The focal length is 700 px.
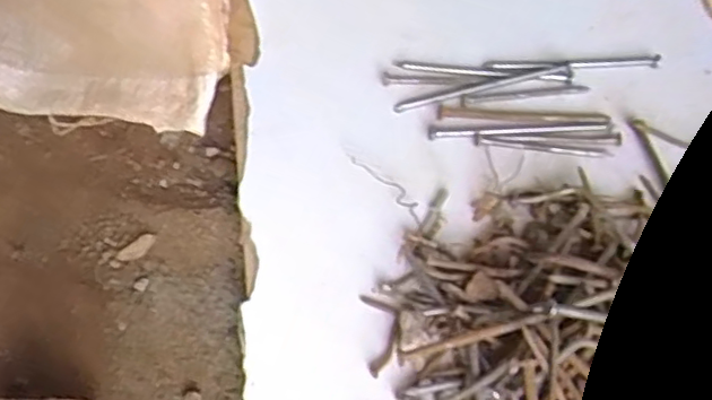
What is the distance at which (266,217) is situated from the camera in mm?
352

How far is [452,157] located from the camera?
374mm

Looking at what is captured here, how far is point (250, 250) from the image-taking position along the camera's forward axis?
0.342 metres

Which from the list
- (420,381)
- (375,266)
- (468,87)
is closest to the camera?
(420,381)

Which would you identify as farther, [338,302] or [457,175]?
[457,175]

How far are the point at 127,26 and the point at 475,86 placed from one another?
21.0cm

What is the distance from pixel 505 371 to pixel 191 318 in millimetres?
152

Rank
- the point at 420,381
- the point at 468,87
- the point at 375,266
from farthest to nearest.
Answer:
the point at 468,87 → the point at 375,266 → the point at 420,381

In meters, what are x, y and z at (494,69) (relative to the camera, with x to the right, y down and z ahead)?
(0.081, -0.077, 0.408)

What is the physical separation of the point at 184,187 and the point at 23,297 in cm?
10.0

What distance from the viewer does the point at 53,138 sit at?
1.363 feet

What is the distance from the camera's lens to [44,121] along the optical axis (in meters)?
0.421

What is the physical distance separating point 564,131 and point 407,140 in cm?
9.0

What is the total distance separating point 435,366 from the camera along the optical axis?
0.314m

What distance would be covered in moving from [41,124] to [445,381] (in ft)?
0.938

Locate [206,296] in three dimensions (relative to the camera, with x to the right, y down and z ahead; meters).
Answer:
(-0.075, 0.048, 0.347)

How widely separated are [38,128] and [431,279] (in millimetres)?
258

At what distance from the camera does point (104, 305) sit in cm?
34.3

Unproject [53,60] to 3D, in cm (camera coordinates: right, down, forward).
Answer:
(-19.1, -8.8, 43.9)

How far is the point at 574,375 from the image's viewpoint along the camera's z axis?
299 mm

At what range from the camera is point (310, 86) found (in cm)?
40.5

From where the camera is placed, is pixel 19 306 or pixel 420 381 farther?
pixel 19 306

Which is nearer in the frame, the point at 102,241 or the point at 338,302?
the point at 338,302
